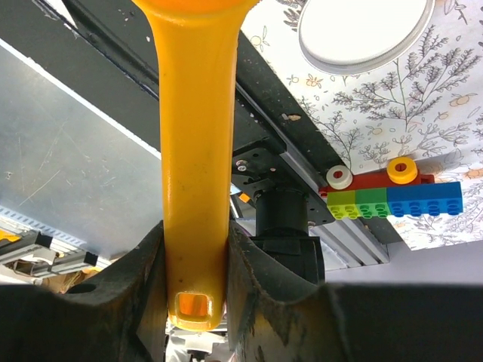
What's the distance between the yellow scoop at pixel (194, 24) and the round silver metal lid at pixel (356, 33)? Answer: approximately 8.1 inches
